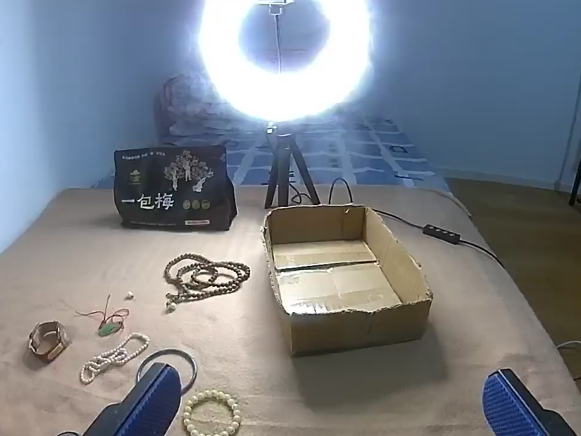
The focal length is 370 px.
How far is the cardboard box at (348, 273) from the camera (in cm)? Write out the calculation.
True size ~ 20.1 cm
Edge pixels: (271, 284), (417, 264)
Size in the image = sqrt((417 - 271)**2 + (284 - 264)**2) = 147 px
Distance = focal length * true size / size in the image = 370 * 20.1 / 147 = 50.6 cm
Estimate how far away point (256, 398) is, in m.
0.348
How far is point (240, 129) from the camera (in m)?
1.331
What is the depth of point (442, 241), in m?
0.644
